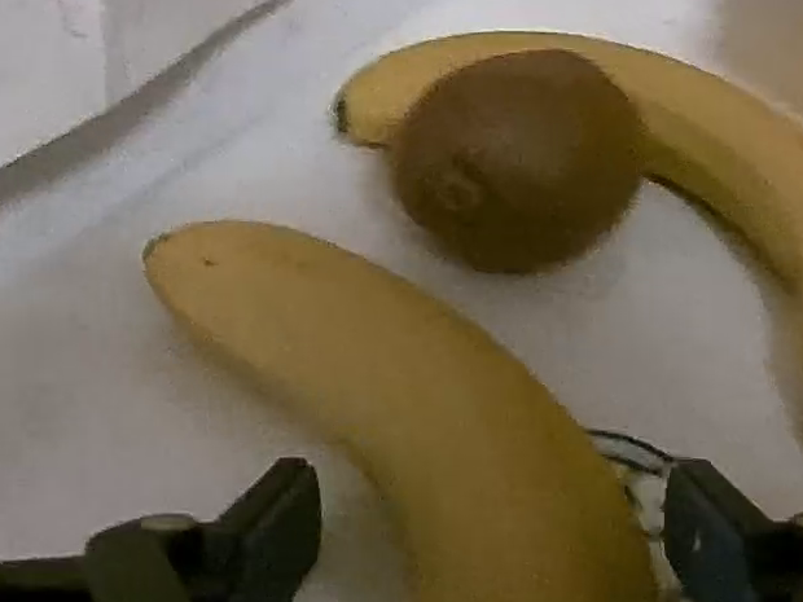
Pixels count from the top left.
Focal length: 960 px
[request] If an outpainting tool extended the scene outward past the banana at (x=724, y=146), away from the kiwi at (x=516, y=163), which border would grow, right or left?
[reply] right
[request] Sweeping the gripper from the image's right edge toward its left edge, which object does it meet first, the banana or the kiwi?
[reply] the banana
